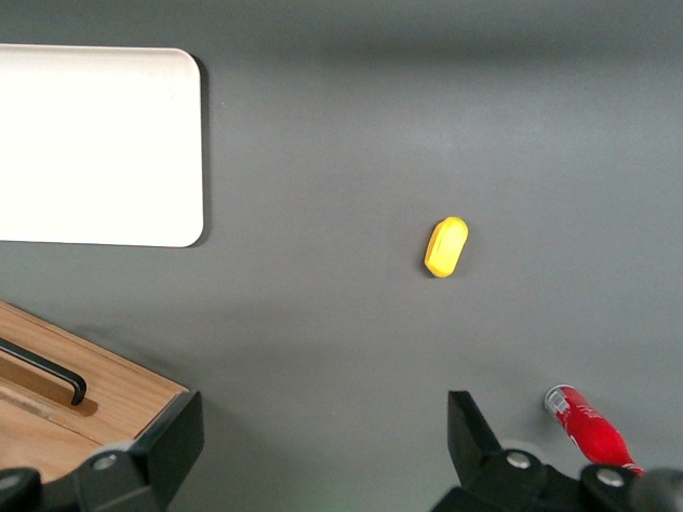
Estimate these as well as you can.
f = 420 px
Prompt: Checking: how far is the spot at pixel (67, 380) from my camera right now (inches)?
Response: Somewhere near 20.9 inches.

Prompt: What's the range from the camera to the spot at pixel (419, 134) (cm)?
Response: It's about 56.4 centimetres away.

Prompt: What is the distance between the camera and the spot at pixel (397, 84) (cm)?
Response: 55.5 centimetres or so.

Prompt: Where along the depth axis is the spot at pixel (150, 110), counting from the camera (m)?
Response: Somewhere near 0.566 metres.

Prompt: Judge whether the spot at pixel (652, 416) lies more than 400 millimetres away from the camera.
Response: yes

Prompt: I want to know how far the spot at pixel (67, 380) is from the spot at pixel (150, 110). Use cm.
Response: They're about 37.1 centimetres apart.

